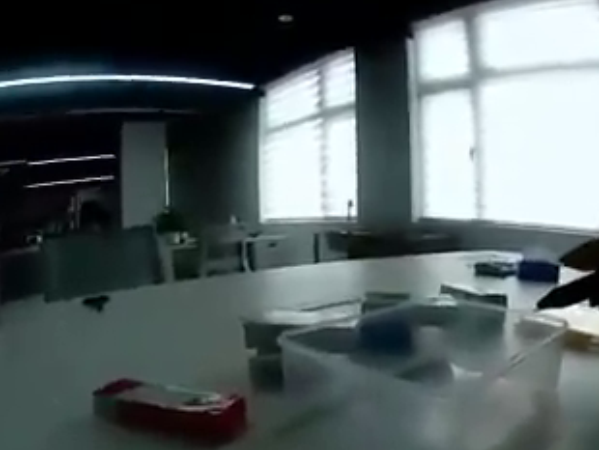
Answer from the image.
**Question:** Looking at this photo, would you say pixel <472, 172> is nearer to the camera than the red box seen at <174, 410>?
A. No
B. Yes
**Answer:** A

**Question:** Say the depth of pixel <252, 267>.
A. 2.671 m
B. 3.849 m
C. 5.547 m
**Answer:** B

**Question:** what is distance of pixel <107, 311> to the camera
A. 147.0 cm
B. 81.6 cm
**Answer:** B

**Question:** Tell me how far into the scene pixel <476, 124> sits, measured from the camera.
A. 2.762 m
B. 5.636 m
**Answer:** A

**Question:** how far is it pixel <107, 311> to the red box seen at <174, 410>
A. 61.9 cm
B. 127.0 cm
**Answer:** A

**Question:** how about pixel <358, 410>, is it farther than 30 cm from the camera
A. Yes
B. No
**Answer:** B

